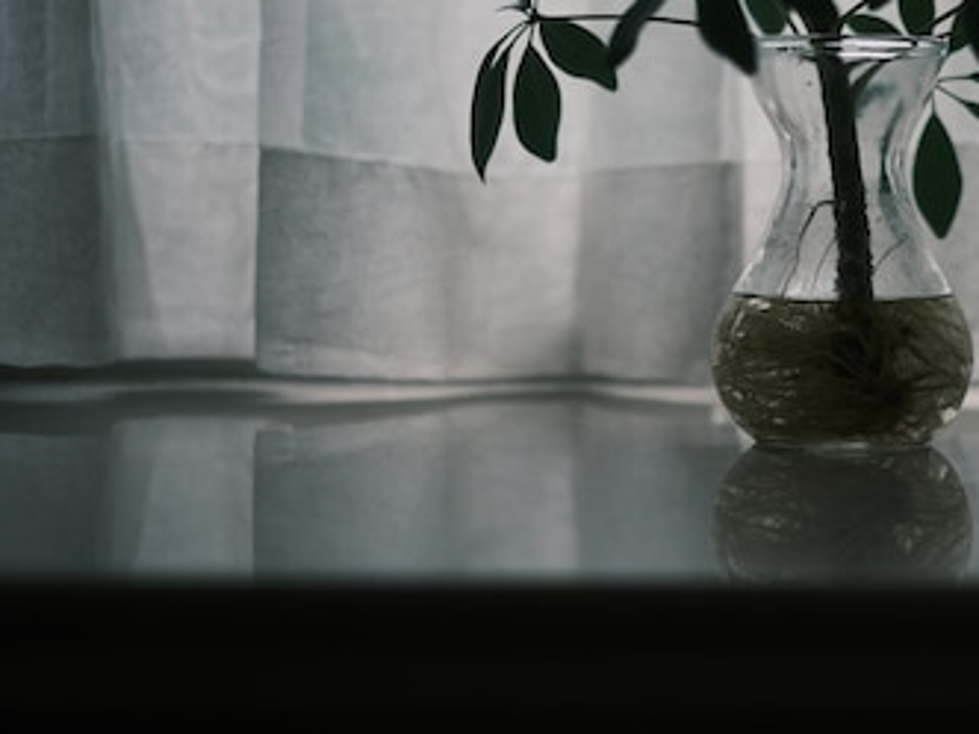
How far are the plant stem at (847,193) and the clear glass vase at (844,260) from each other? Best guess: 1.0 inches.
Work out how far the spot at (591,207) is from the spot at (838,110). Roughly 10.0 inches.
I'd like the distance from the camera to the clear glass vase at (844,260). 42.0 inches or so.
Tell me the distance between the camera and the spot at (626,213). Estimated at 50.5 inches.
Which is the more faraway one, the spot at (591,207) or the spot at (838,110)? That's the spot at (591,207).
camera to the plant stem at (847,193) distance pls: Looks like 42.1 inches.
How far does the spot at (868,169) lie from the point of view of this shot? It's 42.6 inches away.
